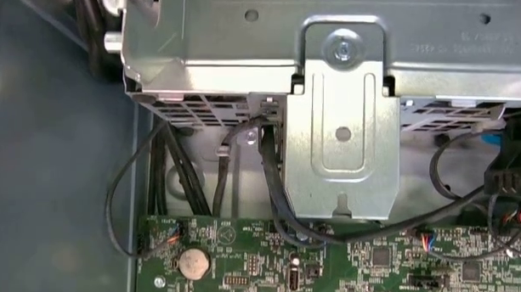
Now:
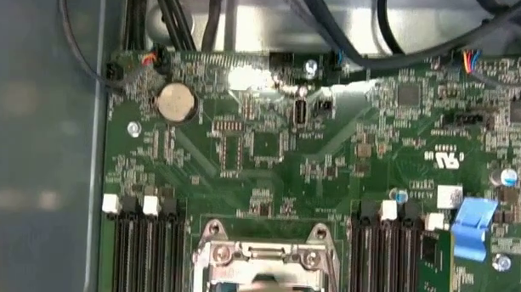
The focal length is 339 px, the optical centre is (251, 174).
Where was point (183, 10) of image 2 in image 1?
[196, 174]
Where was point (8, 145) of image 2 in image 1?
out of view
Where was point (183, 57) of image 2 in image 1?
[198, 222]
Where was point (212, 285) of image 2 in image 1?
out of view
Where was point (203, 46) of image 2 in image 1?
[214, 205]
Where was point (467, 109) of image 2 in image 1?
[428, 269]
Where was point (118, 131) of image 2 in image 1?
[146, 282]
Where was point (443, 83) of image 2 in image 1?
[409, 247]
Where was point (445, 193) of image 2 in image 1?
out of view
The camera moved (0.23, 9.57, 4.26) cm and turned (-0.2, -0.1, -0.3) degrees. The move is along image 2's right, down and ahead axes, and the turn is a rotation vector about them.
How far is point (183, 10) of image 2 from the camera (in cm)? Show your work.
Match in image 1: (196, 174)
Lens distortion: small
Corrected for the turn = (196, 174) rotated by (0.2, 0.1, 0.3) degrees = (197, 173)
Parallax in y = 173 - 10 = 163 px
Pixels from centre = 173 - 174 = -1 px
Depth = (focal length * move down - pixels from centre * move ahead) / parallax = (339 * 9.57 - (-1) * 4.26) / 163 = (3244.23 - (-4.26)) / 163 = 3248.49 / 163 = 19.9 cm
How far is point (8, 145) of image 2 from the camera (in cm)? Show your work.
Match in image 1: out of view, so can't triangulate
Depth by eye ≈ 12.0 cm
